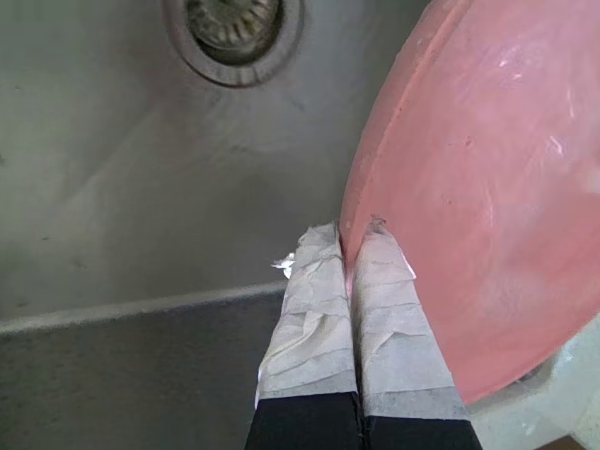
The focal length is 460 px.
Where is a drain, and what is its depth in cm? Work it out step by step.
Location: (234, 36)
Endpoints: (173, 43), (295, 43)
Apparent size = 295 − 173 = 122 px
Actual size ≈ 10.8 cm
Distance from the camera = focal length × actual size ÷ apparent size = 460 × 10.8 ÷ 122 = 40.7 cm
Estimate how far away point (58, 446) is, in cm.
31.4
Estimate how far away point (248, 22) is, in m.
0.387
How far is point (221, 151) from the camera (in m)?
0.421
